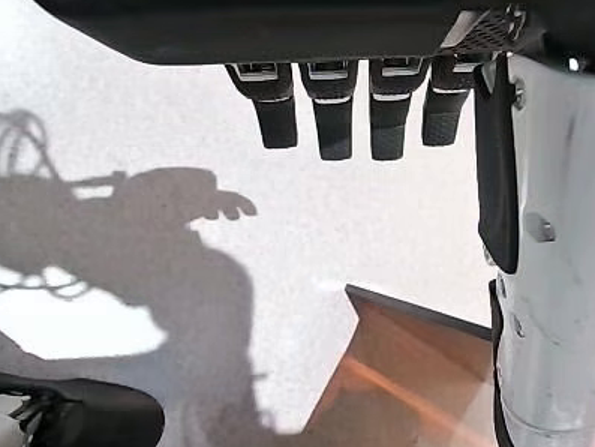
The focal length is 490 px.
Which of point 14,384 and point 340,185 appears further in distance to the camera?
point 340,185

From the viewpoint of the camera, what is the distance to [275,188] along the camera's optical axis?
0.586 m

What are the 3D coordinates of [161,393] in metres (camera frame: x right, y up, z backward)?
(-0.131, -0.165, -0.511)

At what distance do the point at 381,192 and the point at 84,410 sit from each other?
40.6 cm

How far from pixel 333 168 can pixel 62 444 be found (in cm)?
39.0

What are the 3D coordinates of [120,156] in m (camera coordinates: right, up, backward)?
(-0.182, 0.071, -0.529)

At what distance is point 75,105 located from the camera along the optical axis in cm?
52.5

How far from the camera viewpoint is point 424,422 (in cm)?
62.6

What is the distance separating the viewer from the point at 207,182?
1.823 feet

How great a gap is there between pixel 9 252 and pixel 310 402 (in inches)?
13.35

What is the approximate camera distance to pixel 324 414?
1.877 feet

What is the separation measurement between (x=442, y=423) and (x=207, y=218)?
402 millimetres

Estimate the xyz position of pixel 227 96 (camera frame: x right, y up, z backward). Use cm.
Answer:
(-8.3, 15.1, -57.8)

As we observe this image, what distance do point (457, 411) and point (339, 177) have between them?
35.1cm

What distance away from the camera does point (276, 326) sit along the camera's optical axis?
22.27 inches

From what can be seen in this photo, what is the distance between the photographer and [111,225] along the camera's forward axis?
0.517 metres

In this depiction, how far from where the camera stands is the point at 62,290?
1.623 ft

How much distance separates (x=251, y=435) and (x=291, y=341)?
0.335ft

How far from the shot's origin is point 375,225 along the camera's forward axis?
64.1 cm
